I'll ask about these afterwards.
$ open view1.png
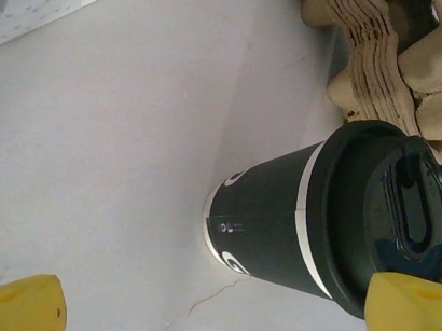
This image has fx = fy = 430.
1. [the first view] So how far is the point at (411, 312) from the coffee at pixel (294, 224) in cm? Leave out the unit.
11
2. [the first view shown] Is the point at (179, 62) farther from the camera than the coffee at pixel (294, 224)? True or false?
true
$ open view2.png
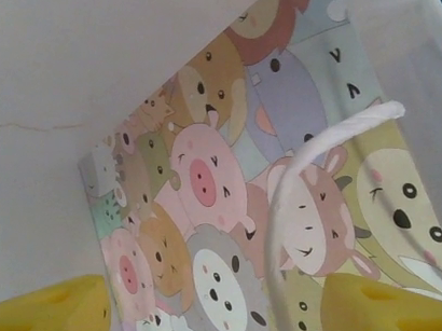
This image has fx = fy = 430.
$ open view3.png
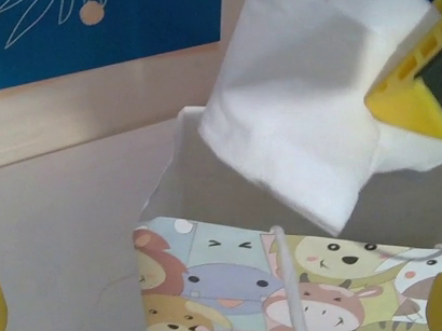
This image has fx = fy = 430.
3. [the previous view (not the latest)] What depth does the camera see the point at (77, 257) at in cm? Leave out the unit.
33
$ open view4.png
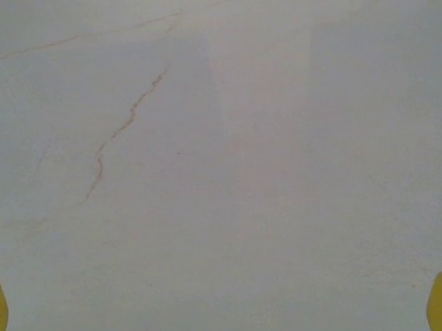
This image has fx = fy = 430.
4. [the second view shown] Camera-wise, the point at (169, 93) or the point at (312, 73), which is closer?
point at (312, 73)
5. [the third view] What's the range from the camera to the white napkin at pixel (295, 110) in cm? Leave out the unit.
20
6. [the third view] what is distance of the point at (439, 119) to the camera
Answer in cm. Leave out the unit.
17
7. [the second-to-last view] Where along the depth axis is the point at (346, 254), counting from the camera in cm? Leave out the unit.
21
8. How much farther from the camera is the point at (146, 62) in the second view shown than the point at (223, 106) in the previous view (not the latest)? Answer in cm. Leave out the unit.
23
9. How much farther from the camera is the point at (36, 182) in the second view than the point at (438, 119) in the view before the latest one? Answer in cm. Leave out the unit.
16
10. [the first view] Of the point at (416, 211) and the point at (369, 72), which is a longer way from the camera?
point at (369, 72)
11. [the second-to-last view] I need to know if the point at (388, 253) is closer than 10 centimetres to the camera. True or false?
false
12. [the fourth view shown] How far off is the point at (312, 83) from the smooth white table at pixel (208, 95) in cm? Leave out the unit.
6
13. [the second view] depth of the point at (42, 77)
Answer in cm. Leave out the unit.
36
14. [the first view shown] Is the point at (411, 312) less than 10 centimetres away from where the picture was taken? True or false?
true
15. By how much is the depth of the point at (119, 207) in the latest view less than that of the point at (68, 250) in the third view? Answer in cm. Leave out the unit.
33
